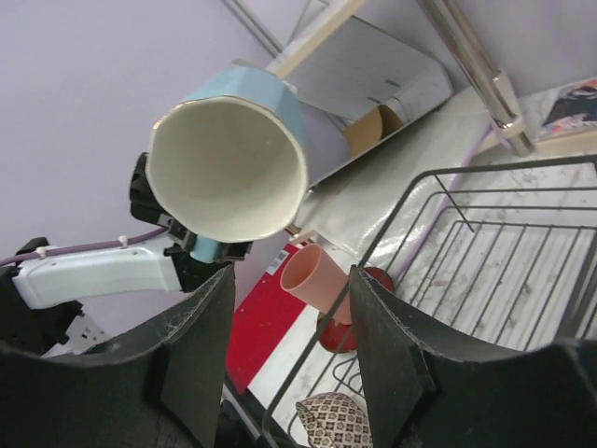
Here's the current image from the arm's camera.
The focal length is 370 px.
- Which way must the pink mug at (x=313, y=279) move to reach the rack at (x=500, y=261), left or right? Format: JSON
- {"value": "right"}
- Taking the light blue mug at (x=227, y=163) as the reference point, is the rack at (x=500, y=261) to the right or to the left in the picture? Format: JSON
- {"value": "right"}
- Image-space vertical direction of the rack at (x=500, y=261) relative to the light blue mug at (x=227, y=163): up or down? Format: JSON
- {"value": "down"}
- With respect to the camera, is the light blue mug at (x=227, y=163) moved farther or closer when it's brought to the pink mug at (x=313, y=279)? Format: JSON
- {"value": "farther"}
